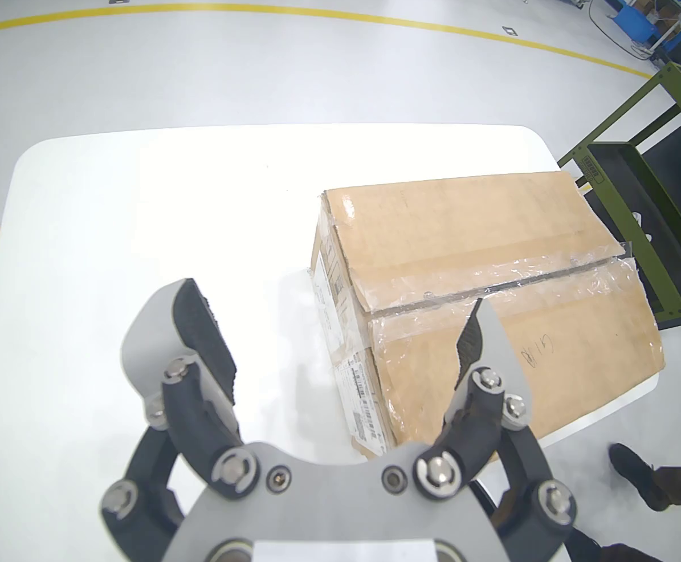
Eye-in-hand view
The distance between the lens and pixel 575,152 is 0.95 meters.
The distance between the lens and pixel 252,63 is 1.40 meters.
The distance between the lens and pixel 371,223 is 0.23 meters.
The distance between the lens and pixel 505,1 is 2.45 meters.
